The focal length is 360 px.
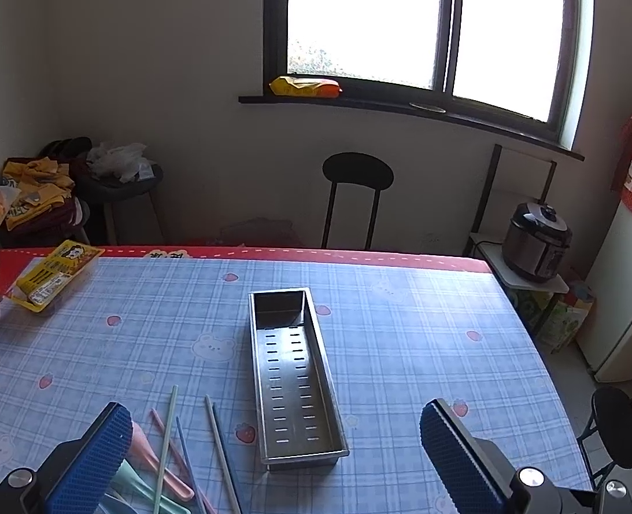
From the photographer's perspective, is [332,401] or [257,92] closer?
[332,401]

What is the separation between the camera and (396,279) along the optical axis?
67.9 cm

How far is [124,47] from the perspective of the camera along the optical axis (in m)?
1.030

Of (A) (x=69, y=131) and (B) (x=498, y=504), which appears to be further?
(A) (x=69, y=131)

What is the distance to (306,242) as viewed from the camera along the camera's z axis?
154.5cm

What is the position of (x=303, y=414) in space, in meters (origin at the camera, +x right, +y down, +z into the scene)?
(-0.013, 0.200, 0.422)

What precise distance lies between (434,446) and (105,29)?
151.9 cm

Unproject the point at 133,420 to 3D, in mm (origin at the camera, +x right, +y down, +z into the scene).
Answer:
(-232, 207, 377)

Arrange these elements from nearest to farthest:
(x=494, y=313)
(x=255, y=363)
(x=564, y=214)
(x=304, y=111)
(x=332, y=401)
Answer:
(x=332, y=401) → (x=255, y=363) → (x=494, y=313) → (x=304, y=111) → (x=564, y=214)

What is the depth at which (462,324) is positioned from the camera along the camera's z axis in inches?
23.17

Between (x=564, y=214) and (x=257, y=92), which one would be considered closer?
(x=257, y=92)

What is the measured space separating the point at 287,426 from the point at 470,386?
282mm

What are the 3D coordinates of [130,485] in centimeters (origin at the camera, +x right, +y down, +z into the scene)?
(-20.4, 25.4, 29.8)

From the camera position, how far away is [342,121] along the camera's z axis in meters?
1.283

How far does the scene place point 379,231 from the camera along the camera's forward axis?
1.559 meters

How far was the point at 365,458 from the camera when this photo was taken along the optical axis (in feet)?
1.234

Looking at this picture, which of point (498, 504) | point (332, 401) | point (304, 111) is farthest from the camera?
point (304, 111)

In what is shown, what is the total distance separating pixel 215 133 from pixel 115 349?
39.78 inches

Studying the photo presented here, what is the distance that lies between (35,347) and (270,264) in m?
0.467

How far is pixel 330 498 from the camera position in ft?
1.084

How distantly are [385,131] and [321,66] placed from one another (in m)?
0.361

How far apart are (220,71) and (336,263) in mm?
908

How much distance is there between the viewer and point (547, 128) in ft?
4.708
